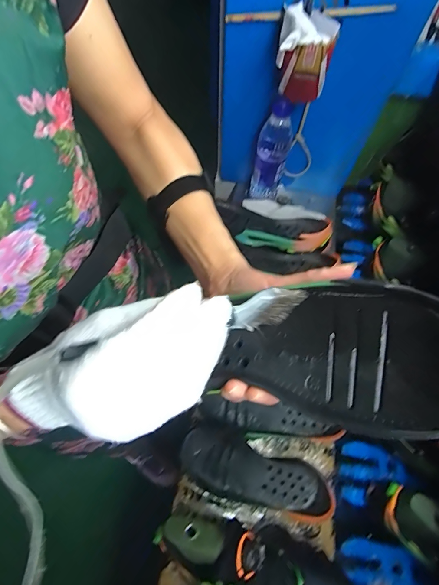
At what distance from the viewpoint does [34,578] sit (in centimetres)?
32.7

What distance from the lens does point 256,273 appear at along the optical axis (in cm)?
27.9

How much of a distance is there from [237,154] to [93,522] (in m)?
1.186

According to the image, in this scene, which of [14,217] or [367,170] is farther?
[367,170]

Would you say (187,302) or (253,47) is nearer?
(187,302)

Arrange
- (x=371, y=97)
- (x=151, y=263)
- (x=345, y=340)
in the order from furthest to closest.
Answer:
(x=371, y=97)
(x=151, y=263)
(x=345, y=340)

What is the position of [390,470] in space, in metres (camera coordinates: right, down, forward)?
(0.292, 0.305, 0.542)

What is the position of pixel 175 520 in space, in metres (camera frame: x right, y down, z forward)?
(-0.053, 0.280, 0.389)

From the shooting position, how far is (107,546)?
99.0 centimetres

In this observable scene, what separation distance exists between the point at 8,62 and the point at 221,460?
0.515 meters

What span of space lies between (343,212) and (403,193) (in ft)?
0.502

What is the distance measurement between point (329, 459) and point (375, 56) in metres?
0.665

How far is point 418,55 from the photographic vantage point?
19.02 inches

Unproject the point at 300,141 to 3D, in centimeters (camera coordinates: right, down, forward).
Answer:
(16.0, -30.0, 62.8)

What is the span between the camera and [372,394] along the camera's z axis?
0.188 m

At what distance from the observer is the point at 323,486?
18.15 inches

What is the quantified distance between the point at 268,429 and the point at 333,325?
35.2cm

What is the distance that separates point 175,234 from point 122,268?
8.7 cm

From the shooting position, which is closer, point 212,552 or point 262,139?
point 212,552

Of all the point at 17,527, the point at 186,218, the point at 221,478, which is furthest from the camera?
the point at 17,527

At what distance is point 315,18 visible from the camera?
16.82 inches

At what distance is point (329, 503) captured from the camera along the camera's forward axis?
1.474 feet

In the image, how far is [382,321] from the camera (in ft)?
0.667
